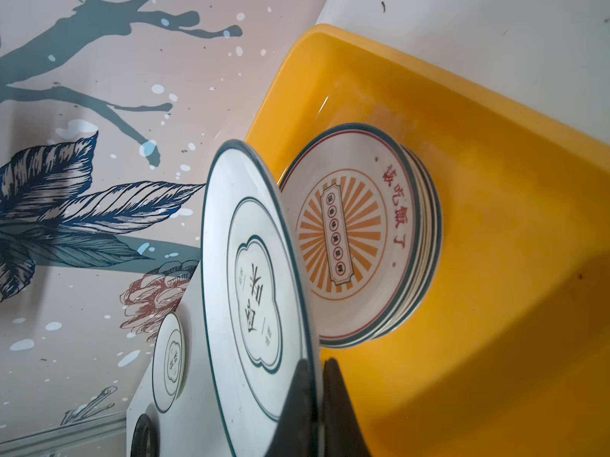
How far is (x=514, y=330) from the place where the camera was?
0.157 metres

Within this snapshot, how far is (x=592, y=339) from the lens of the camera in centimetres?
12.7

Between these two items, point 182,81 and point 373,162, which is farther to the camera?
point 182,81

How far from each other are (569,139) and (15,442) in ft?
3.674

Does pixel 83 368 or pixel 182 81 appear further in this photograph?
pixel 83 368

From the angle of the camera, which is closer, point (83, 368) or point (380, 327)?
point (380, 327)

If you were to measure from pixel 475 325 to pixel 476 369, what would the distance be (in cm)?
2.7

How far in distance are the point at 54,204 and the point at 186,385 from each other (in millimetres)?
367

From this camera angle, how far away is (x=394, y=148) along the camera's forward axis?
18.2cm

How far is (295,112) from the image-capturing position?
1.034ft

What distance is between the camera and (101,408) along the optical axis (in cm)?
74.6

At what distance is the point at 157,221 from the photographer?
1.613 feet

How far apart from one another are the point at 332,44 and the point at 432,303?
0.237 m

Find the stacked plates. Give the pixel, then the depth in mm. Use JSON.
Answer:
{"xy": [348, 237], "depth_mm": 215}

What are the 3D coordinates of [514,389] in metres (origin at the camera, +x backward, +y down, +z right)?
(-0.150, 0.091, 0.127)

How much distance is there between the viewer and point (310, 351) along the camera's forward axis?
0.081 m

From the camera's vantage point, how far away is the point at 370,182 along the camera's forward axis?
0.203 m

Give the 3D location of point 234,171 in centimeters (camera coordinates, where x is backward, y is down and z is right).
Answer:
(-15.1, -3.1, -4.1)
